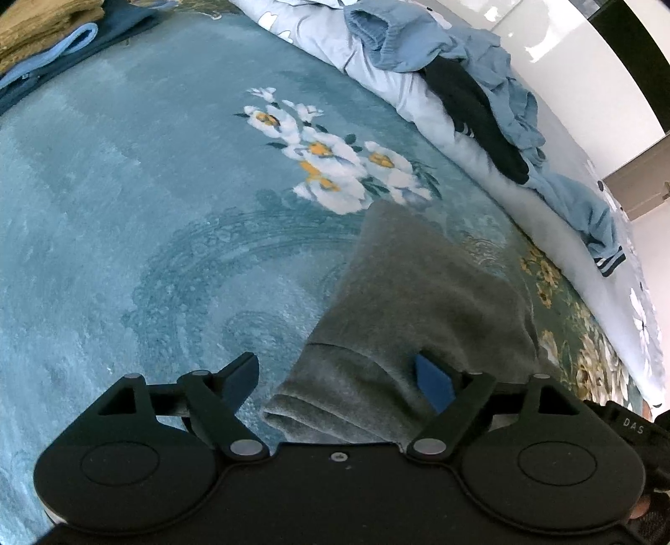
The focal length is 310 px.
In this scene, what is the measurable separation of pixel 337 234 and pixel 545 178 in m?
0.363

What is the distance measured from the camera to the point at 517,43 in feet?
3.389

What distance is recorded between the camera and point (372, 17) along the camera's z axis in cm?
29.7

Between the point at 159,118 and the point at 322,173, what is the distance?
17.5 cm

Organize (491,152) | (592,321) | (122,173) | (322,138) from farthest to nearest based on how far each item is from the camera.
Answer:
(592,321) → (491,152) → (322,138) → (122,173)

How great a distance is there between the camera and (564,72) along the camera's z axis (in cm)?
100.9

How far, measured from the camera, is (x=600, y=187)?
2.978ft

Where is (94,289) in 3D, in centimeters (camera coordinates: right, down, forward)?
(-16.7, 0.8, 16.4)

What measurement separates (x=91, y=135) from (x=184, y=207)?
133 millimetres

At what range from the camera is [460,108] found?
356 millimetres

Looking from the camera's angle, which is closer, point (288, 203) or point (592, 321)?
point (288, 203)

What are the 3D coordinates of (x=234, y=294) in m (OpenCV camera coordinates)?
(-0.074, 0.012, 0.211)

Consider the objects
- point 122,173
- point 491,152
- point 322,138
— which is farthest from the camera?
point 491,152

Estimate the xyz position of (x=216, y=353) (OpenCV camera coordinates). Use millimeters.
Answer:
(-81, 49, 189)

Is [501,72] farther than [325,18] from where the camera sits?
Yes

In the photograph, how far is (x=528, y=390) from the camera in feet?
0.254

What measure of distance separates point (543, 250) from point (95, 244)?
1.863 ft

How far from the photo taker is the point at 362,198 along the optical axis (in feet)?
0.989

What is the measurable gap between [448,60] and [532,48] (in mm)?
1358

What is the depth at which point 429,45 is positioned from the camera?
0.321 meters

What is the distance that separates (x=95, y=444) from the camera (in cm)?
4.7

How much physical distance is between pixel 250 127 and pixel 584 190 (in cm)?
50.7

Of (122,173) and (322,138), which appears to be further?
(322,138)
